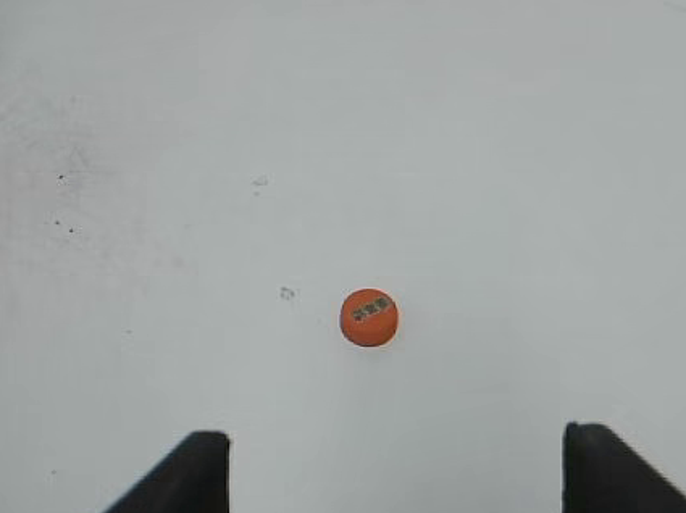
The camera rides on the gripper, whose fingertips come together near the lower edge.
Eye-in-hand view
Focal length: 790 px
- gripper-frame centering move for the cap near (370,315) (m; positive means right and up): -0.011, -0.086
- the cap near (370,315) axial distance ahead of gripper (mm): 262
